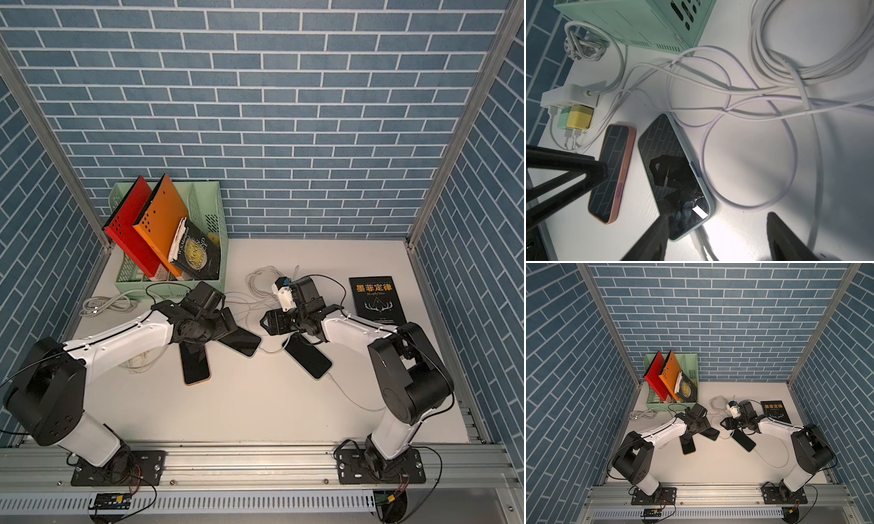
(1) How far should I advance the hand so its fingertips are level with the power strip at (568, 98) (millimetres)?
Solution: 219 millimeters
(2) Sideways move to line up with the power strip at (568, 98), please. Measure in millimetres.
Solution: 284 millimeters to the left
